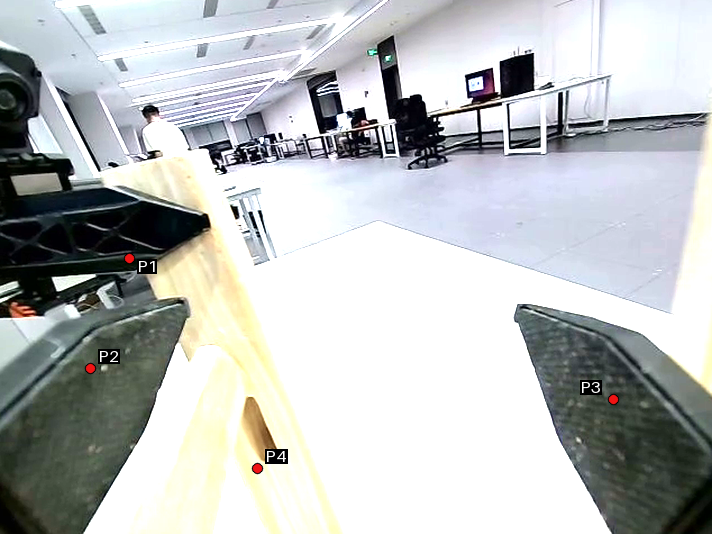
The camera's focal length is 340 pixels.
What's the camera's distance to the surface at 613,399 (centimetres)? About 6.1 centimetres from the camera.
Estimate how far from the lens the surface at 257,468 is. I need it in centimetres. It's roughly 14.1 centimetres from the lens.
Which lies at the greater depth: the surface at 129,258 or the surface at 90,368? I'd go with the surface at 129,258.
